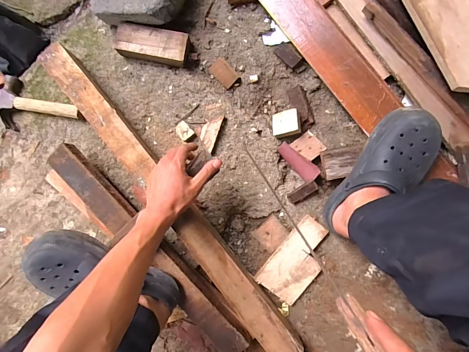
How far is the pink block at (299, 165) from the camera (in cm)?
63.5
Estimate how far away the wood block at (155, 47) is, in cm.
66.5
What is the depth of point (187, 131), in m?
0.653
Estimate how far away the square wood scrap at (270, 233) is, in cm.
63.4
